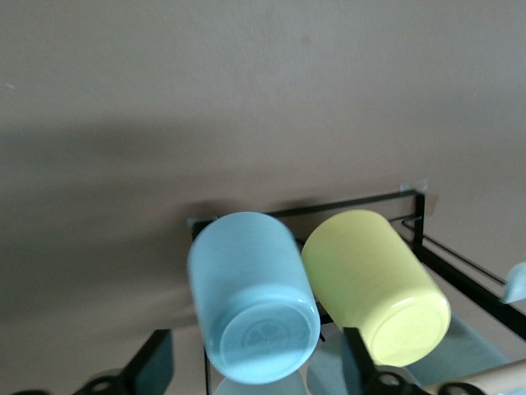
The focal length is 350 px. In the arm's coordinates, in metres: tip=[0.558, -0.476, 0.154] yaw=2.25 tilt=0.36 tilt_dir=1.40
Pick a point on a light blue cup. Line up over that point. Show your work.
Light blue cup: at (254, 304)
Spot straight below the gripper: (257, 336)
Gap right in the picture ~ 0.000 m
Gap up in the picture ~ 0.018 m
Picture right, in the arm's axes = (cos(yaw), sin(yaw)) = (cos(2.25), sin(2.25)) = (-0.628, 0.778)
Picture up, in the arm's axes = (-sin(yaw), cos(yaw)) = (-0.778, -0.628)
Move = gap right * picture right + gap up * picture up = 0.000 * (-0.628, 0.778) + 0.018 * (-0.778, -0.628) = (-0.014, -0.011) m
Target = tip + move = (0.558, -0.476) + (-0.014, -0.011) = (0.544, -0.487) m
Distance to move = sqrt((-0.014)**2 + (-0.011)**2) = 0.018 m
Lined up before moving (within 0.02 m)? 0.018 < 0.02, so yes
